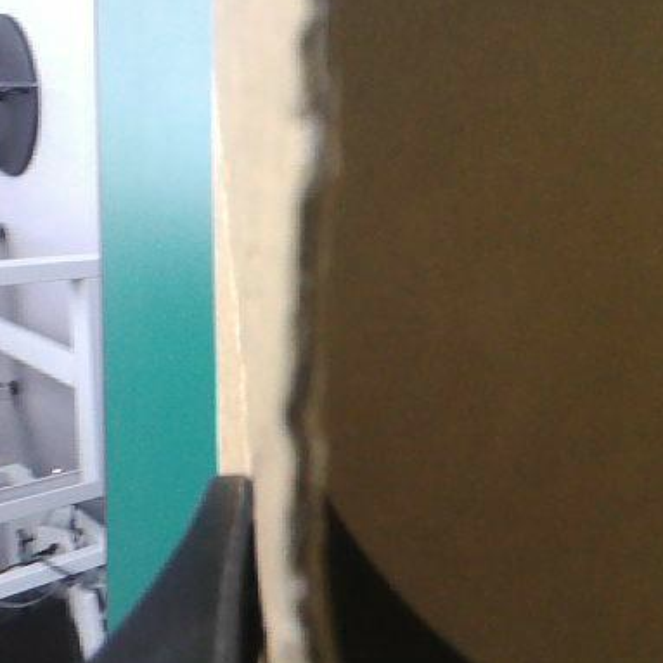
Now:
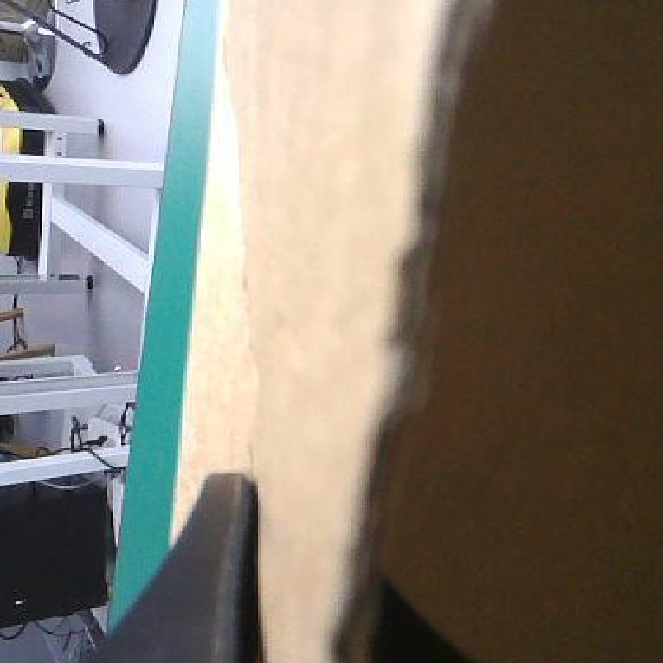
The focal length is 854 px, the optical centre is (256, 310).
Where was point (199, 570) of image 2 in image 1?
on the gripper
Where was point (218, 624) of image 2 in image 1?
on the gripper
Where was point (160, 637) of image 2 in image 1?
on the gripper
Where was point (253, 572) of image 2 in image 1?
on the gripper
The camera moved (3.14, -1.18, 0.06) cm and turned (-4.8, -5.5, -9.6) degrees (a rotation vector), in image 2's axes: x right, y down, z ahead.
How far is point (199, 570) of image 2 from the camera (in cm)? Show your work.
Match in image 1: it moves with the camera, so can't triangulate
Estimated depth ≈ 8.9 cm
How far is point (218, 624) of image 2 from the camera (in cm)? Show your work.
Match in image 1: it moves with the camera, so can't triangulate
Estimated depth ≈ 7.9 cm
